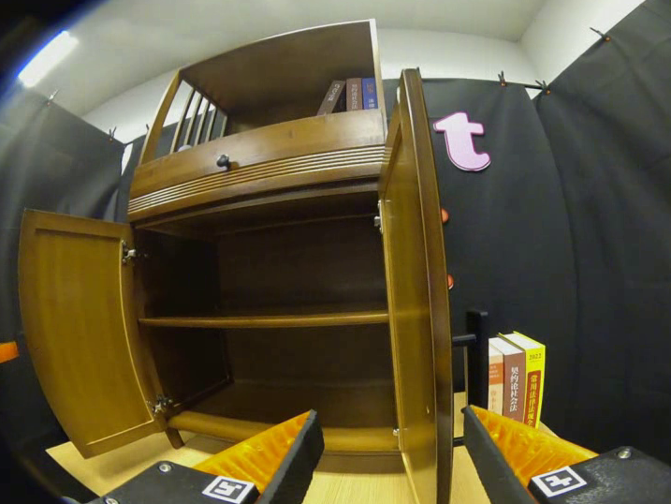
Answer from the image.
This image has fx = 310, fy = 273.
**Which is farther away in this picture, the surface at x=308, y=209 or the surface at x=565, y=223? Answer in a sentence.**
Comparing the surface at x=565, y=223 and the surface at x=308, y=209, the more distant object is the surface at x=565, y=223.

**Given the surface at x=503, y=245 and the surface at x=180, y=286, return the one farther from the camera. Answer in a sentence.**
Between the surface at x=503, y=245 and the surface at x=180, y=286, the one lying at greater depth is the surface at x=503, y=245.

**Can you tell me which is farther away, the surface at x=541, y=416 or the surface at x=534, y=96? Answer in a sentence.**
Comparing the surface at x=534, y=96 and the surface at x=541, y=416, the more distant object is the surface at x=534, y=96.

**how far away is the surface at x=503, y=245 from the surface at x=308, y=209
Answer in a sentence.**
The real-world distance between the surface at x=308, y=209 and the surface at x=503, y=245 is approximately 710 mm.

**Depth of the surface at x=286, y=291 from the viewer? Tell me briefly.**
The depth of the surface at x=286, y=291 is 858 mm.

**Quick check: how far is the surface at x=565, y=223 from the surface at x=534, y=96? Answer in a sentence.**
The segment joining the surface at x=565, y=223 and the surface at x=534, y=96 has a length of 746 mm.

